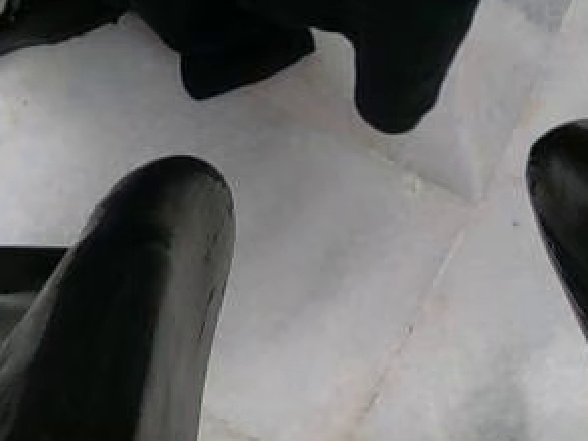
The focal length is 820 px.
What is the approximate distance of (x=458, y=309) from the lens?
0.69 m

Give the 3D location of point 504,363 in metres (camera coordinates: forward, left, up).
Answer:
(0.692, -0.177, -0.119)

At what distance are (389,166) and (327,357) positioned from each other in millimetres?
171

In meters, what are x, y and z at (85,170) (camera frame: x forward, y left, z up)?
(0.669, 0.175, 0.043)

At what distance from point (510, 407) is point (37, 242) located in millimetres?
417

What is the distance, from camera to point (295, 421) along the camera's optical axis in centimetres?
67.1

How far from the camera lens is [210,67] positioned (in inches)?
26.22

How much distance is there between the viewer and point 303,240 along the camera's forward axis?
68.5 centimetres

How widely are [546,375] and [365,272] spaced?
0.576ft

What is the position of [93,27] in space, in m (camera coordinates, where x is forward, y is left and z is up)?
(0.670, 0.170, 0.165)

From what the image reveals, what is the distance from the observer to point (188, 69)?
672 mm

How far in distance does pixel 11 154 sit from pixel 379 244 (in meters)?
0.32

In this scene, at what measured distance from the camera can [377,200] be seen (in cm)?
69.4

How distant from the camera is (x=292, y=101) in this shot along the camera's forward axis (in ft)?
2.28

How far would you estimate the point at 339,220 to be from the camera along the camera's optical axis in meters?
0.69

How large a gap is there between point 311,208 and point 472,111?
0.17m

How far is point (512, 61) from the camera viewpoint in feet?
2.36

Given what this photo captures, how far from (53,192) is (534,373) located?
43.2cm
